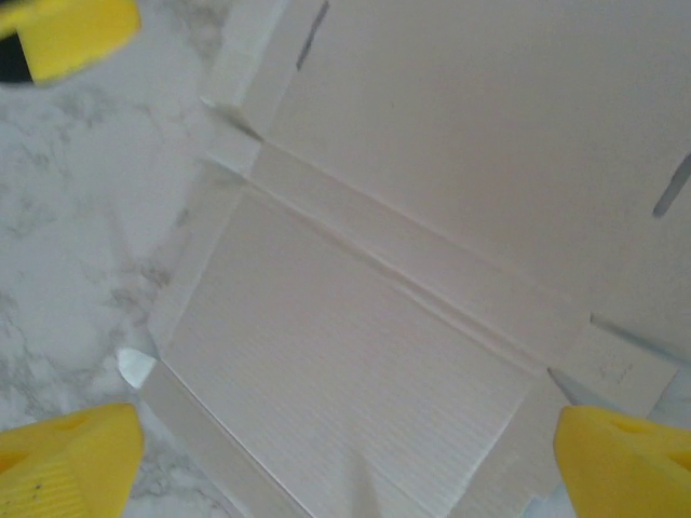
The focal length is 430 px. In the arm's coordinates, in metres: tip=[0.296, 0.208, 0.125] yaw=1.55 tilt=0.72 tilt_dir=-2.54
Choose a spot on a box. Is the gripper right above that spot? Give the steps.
Box: pixel (414, 247)
Going straight down, the gripper lands at: (463, 372)
Gap right in the image ~ -0.021 m
Gap up in the image ~ 0.059 m
Image right, in the arm's axes = (cos(yaw), sin(yaw)) = (cos(1.55), sin(1.55)) = (0.021, 1.000)
Image up, in the arm's axes = (-sin(yaw), cos(yaw)) = (-1.000, 0.021)
Move = gap right * image right + gap up * image up = -0.021 * (0.021, 1.000) + 0.059 * (-1.000, 0.021) = (-0.059, -0.020) m
Goal = tip + move = (0.296, 0.208) + (-0.059, -0.020) = (0.237, 0.188) m
Length of the move = sqrt((-0.059)**2 + (-0.020)**2) = 0.062 m
Lined up (within 0.02 m)? 0.062 >= 0.02, so no
